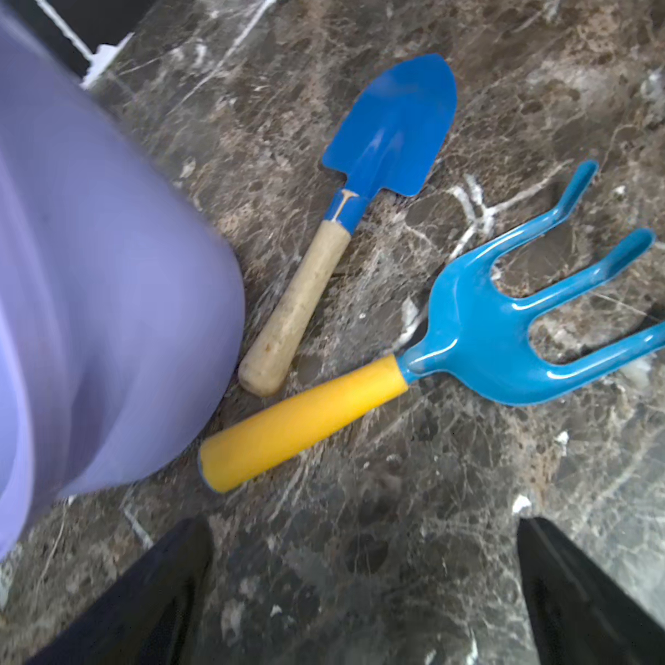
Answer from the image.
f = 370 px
Question: Annotating this image, I draw a line starting at the light-blue rake seen at 502,333 and ending at the gripper. Does it head left or right?
(A) right
(B) left
Answer: B

Question: Switching this landscape shot to portrait by rotating it 90 degrees to the left, is the light-blue rake seen at 502,333 above or below the blue spade seen at 385,131?
(A) above
(B) below
Answer: A

